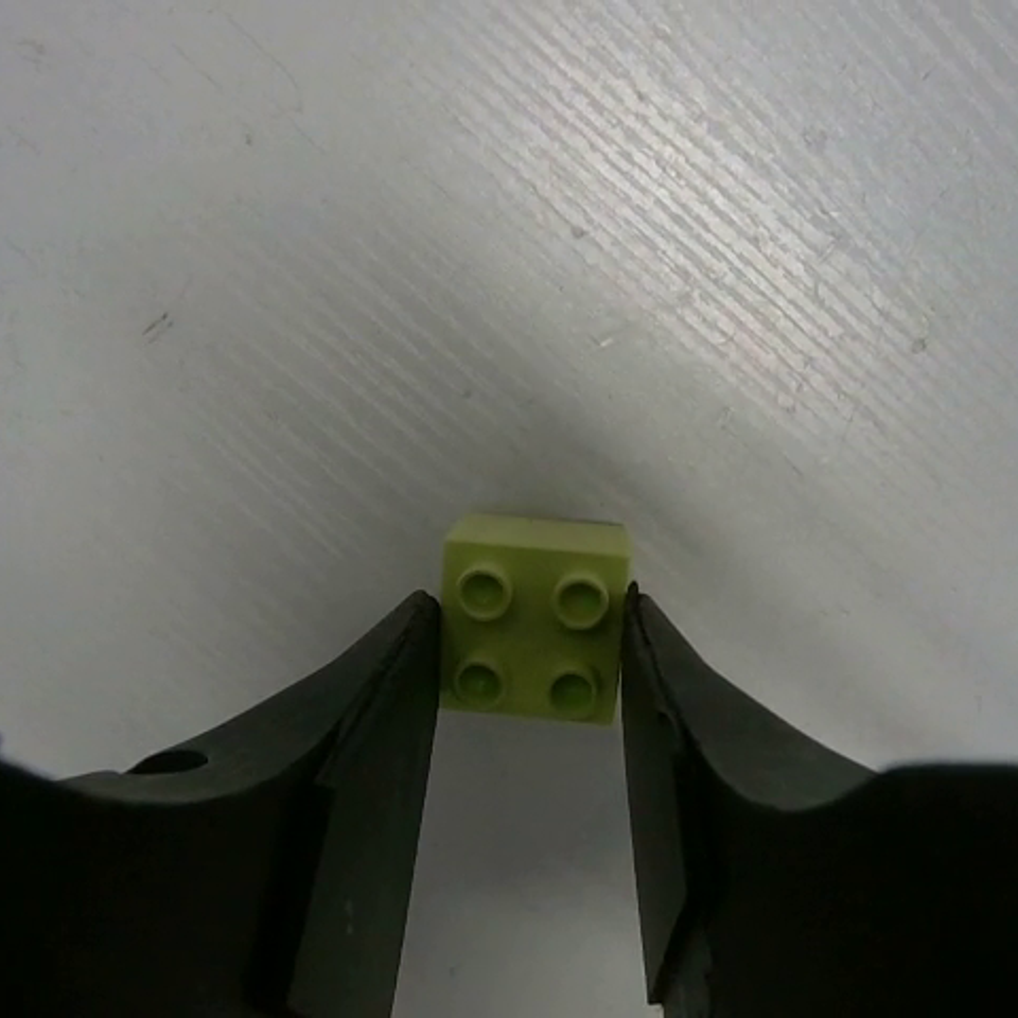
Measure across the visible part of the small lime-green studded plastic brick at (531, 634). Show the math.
Real size: about 3.4 cm
Edge pixels: (525, 713), (540, 520)
Size in the image = sqrt((540 - 525)^2 + (713 - 520)^2) = 194 px
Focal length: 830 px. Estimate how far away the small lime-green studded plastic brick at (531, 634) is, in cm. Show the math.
Distance = focal length * real size / size in the image = 830 * 3.4 / 194 = 14.5 cm
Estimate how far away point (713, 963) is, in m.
0.07
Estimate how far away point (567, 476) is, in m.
0.15
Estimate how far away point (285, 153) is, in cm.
14.4
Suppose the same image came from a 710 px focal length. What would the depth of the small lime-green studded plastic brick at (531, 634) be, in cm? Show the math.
Distance = focal length * real size / size in the image = 710 * 3.4 / 194 = 12.4 cm
